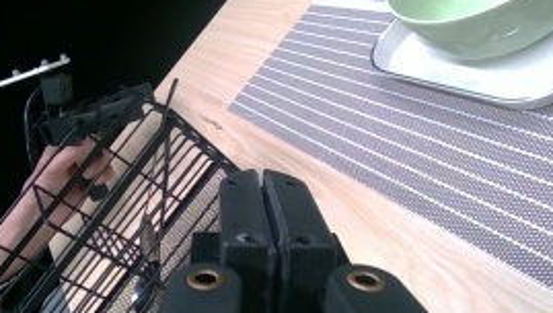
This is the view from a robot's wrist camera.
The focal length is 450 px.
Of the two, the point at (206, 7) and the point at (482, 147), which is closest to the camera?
the point at (482, 147)

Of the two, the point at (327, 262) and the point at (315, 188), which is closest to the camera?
the point at (327, 262)

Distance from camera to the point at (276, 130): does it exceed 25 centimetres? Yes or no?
yes

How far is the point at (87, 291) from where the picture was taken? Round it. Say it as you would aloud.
forty-three centimetres

